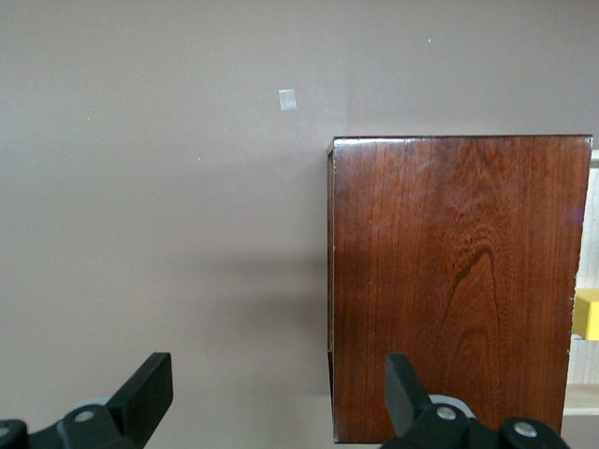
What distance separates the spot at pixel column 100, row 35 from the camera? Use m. About 0.545 m.
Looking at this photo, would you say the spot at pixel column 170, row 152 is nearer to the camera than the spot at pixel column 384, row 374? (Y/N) N.
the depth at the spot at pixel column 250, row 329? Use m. About 0.612 m.
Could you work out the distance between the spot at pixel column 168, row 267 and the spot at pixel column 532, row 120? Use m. About 0.620 m.
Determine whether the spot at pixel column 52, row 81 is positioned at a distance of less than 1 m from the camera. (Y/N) Y.
